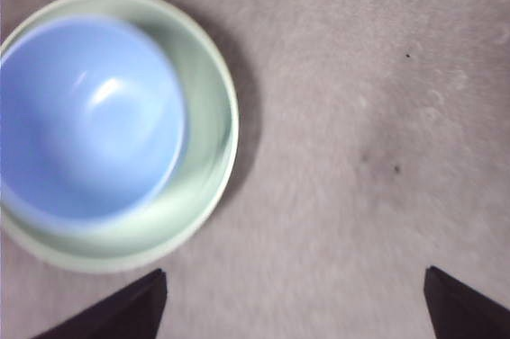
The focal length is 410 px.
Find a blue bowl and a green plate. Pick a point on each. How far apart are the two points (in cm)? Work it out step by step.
Blue bowl: pixel (93, 112), depth ≈ 30.6 cm
Green plate: pixel (153, 230), depth ≈ 29.8 cm
Gap in the image plane ≈ 10.0 cm
Depth gap = 30.6 - 29.8 = 0.8 cm
Straight-line distance = sqrt(gap in the image plane^2 + depth gap^2) = sqrt(10.0^2 + 0.8^2) = 10.0 cm
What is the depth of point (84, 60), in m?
0.29
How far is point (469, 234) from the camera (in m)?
0.28
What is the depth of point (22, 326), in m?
0.32
